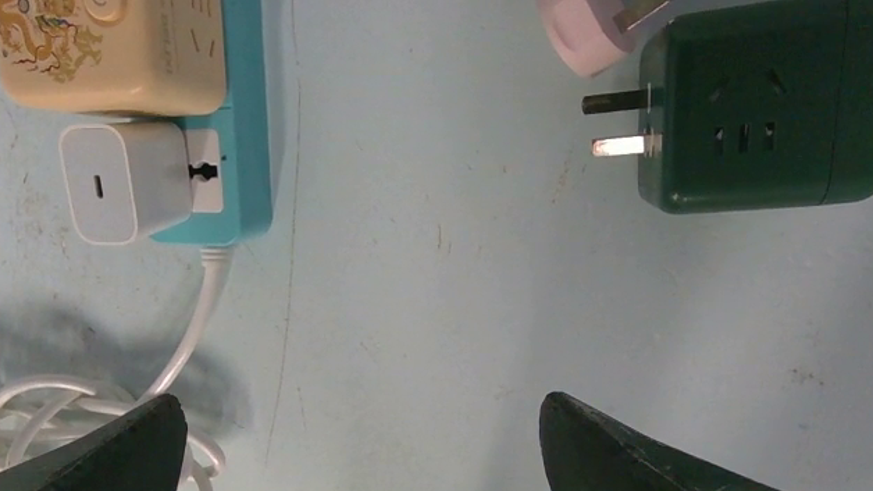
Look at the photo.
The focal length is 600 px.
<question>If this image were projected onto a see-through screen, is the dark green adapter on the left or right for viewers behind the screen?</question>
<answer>Left</answer>
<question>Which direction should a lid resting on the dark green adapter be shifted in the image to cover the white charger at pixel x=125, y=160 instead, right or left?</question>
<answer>Left</answer>
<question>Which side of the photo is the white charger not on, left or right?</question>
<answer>Right</answer>
